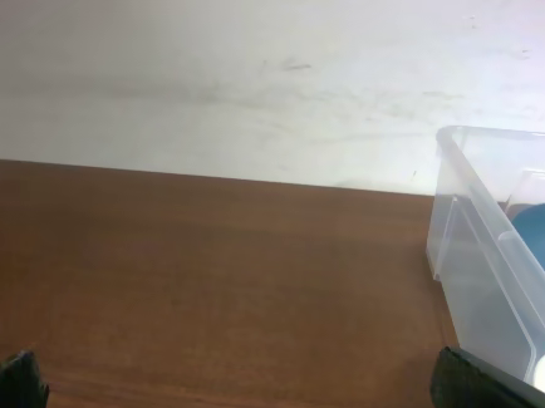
Does the end effector need a leftward or rightward shift to align with the container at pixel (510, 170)?
a. left b. right
b
From this vantage point, how far off is the container?
a. 1311 mm b. 900 mm c. 619 mm d. 425 mm
d
